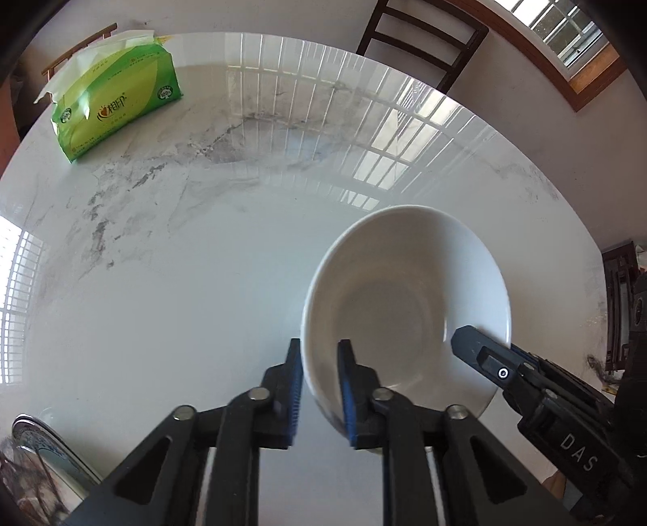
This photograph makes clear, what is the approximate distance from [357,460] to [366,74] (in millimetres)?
379

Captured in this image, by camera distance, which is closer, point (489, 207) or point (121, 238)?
point (121, 238)

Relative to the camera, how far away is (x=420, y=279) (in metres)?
0.144

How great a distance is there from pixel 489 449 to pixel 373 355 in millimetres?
98

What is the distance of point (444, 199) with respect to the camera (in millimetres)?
192

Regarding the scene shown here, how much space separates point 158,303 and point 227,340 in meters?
0.050

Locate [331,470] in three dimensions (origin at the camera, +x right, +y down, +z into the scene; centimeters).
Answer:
(0.8, 12.4, 12.7)

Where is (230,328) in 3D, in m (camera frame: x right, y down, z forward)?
(-0.052, 0.028, 0.136)

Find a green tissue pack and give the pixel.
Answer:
[117,101]

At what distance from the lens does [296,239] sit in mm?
156

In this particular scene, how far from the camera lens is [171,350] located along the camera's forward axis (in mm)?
125

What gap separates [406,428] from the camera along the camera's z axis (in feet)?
0.195

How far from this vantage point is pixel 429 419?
68mm

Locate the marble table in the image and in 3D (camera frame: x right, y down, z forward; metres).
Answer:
[182,251], at (-0.086, -0.018, 0.139)

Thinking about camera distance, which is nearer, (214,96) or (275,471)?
(275,471)

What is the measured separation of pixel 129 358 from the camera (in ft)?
0.385

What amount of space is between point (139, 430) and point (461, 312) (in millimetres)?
220

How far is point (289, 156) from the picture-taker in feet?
0.555

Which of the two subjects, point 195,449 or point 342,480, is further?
point 342,480
